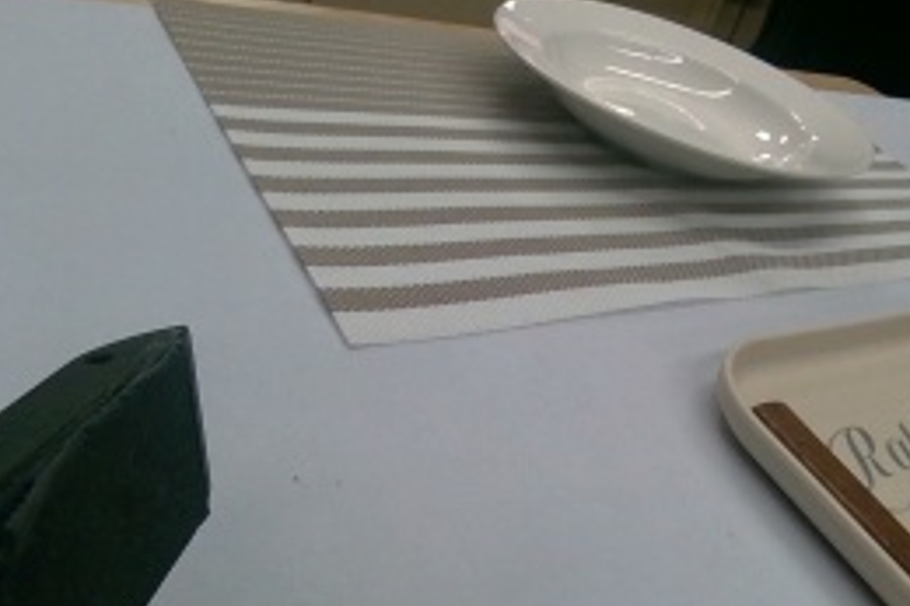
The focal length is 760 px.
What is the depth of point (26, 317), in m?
0.192
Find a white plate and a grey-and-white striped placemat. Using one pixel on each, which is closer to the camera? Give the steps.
White plate: pixel (701, 106), depth ≈ 45.5 cm
Grey-and-white striped placemat: pixel (467, 218), depth ≈ 29.0 cm
Depths: 29.0 < 45.5
Closer to the camera: grey-and-white striped placemat
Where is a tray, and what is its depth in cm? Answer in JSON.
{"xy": [869, 380], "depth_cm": 27.7}
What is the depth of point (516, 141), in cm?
36.1
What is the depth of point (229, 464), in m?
0.175
